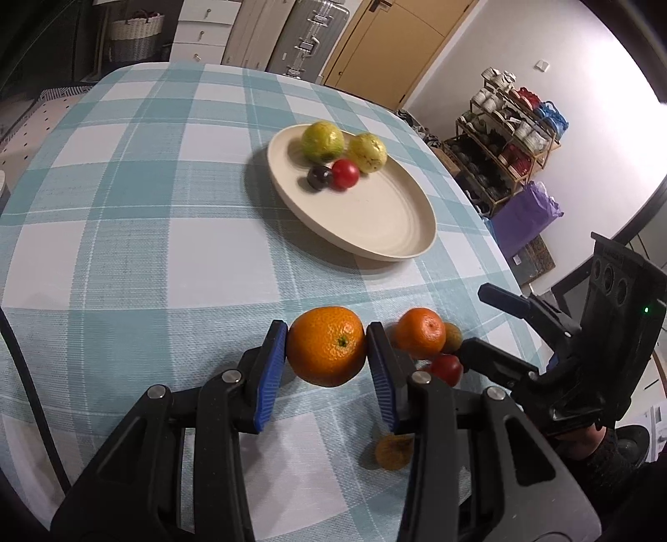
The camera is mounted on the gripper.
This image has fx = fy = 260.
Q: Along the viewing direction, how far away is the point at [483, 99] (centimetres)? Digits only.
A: 125.4
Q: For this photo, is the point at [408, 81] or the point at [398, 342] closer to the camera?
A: point at [398, 342]
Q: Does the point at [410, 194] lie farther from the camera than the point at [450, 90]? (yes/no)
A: no
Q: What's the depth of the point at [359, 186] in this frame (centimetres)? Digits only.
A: 28.6
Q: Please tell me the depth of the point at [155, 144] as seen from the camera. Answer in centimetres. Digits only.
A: 19.7
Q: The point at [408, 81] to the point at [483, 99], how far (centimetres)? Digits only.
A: 104.2
